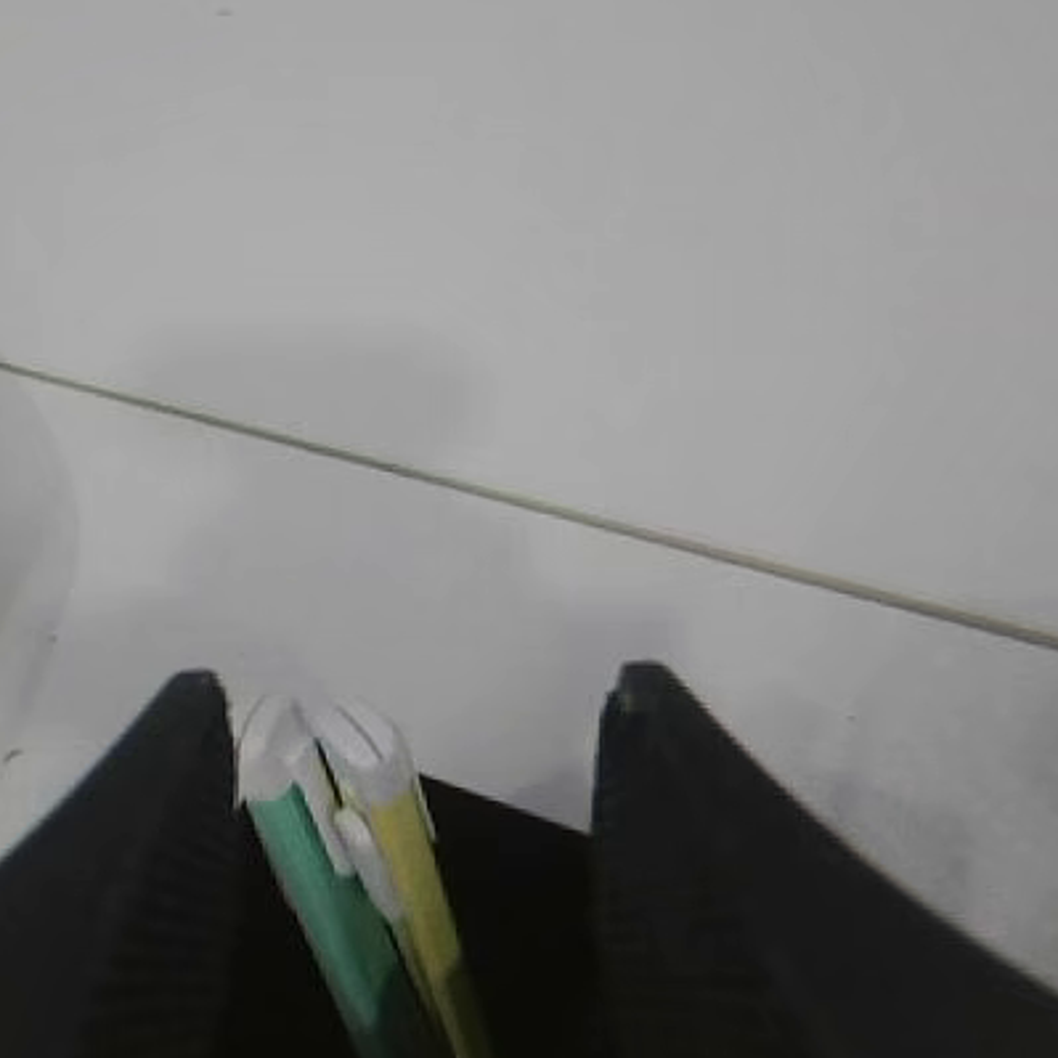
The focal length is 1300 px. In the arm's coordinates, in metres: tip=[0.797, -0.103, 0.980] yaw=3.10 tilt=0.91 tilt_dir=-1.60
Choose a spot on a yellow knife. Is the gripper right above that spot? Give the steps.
Yellow knife: pixel (420, 908)
Where the gripper would land: (413, 881)
Offset right in the picture ≈ 0.001 m
Offset up in the picture ≈ -0.003 m
Picture right, in the arm's axes = (cos(yaw), sin(yaw)) = (cos(3.10), sin(3.10)) = (-0.999, 0.042)
Picture up, in the arm's axes = (-sin(yaw), cos(yaw)) = (-0.042, -0.999)
Move = offset right × picture right + offset up × picture up = 0.001 × (-0.999, 0.042) + (-0.003) × (-0.042, -0.999) = (-0.001, 0.003) m
Goal = tip + move = (0.797, -0.103) + (-0.001, 0.003) = (0.796, -0.100) m
Distance to move = √((-0.001)² + 0.003²) = 0.003 m
Lined up (within 0.02 m)? 0.003 < 0.02, so yes
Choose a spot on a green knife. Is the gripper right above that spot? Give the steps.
Green knife: pixel (324, 908)
Where the gripper would land: (413, 881)
Offset right in the picture ≈ -0.015 m
Offset up in the picture ≈ -0.003 m
Picture right, in the arm's axes = (cos(yaw), sin(yaw)) = (cos(3.10), sin(3.10)) = (-0.999, 0.042)
Picture up, in the arm's axes = (-sin(yaw), cos(yaw)) = (-0.042, -0.999)
Move = offset right × picture right + offset up × picture up = -0.015 × (-0.999, 0.042) + (-0.003) × (-0.042, -0.999) = (0.015, 0.002) m
Goal = tip + move = (0.797, -0.103) + (0.015, 0.002) = (0.812, -0.101) m
Distance to move = √(0.015² + 0.002²) = 0.015 m
Lined up (within 0.02 m)? 0.015 < 0.02, so yes
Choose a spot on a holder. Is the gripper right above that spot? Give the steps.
Holder: pixel (531, 932)
Where the gripper would land: (413, 881)
Offset right in the picture ≈ 0.019 m
Offset up in the picture ≈ -0.007 m
Picture right, in the arm's axes = (cos(yaw), sin(yaw)) = (cos(3.10), sin(3.10)) = (-0.999, 0.042)
Picture up, in the arm's axes = (-sin(yaw), cos(yaw)) = (-0.042, -0.999)
Move = offset right × picture right + offset up × picture up = 0.019 × (-0.999, 0.042) + (-0.007) × (-0.042, -0.999) = (-0.019, 0.008) m
Goal = tip + move = (0.797, -0.103) + (-0.019, 0.008) = (0.778, -0.095) m
Distance to move = √((-0.019)² + 0.008²) = 0.021 m
Lined up (within 0.02 m)? 0.021 ≥ 0.02, so no
